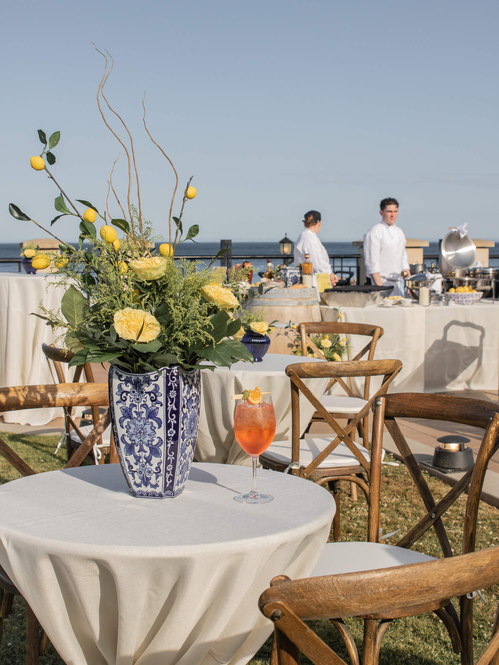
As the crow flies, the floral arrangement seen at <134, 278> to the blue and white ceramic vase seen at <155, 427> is 33 cm.
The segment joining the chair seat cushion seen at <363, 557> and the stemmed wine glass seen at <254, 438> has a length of 46 cm.
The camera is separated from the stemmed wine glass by 211 cm.
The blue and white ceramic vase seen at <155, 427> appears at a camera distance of 202 cm.
